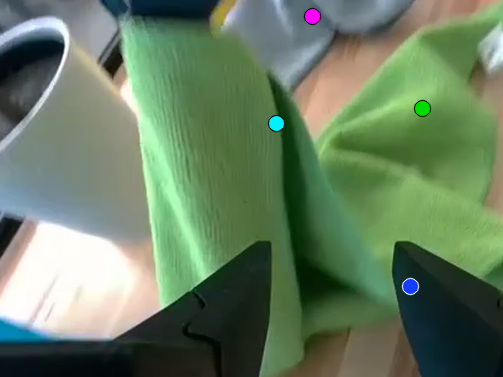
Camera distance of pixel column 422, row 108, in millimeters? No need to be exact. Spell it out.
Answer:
two hundred thirty-nine millimetres
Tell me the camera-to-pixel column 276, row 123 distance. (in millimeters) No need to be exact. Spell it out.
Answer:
one hundred forty-two millimetres
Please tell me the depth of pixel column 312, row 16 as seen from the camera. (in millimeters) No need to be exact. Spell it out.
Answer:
three hundred fifty-six millimetres
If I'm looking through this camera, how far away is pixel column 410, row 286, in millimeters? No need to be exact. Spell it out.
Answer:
eighty-eight millimetres
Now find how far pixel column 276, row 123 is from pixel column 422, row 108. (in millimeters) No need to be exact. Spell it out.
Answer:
one hundred forty millimetres
